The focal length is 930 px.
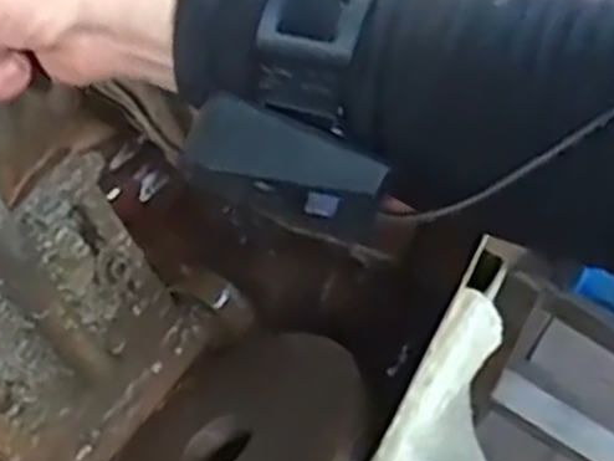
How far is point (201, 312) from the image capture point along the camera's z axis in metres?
0.640

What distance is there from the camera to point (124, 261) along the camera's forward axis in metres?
0.577

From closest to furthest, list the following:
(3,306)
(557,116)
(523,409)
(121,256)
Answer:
(557,116), (3,306), (121,256), (523,409)

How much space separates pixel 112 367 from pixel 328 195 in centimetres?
30.0

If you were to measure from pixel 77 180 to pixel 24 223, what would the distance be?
4.1 cm

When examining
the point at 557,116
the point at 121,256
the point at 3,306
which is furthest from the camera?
the point at 121,256

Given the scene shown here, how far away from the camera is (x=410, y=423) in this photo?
1.889 ft

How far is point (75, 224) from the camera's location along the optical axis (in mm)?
551

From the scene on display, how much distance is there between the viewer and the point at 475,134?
31.7cm

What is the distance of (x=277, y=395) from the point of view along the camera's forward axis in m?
0.583

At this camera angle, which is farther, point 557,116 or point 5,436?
point 5,436

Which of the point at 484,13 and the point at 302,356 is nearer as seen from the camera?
the point at 484,13

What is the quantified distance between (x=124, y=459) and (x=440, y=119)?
0.390 meters

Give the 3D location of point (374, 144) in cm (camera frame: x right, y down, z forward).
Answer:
(2.3, -2.9, 32.8)

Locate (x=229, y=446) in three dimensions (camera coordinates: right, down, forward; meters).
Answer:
(-0.049, 0.136, 0.577)

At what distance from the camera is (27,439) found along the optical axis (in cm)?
55.1

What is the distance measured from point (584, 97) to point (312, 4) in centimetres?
9.7

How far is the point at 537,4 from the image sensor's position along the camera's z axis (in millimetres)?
322

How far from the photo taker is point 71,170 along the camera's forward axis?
540 millimetres

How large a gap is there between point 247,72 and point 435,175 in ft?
0.253

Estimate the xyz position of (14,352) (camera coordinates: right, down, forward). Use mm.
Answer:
(-169, 70, 529)

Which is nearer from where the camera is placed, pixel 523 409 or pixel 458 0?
pixel 458 0

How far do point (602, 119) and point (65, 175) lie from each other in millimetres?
331
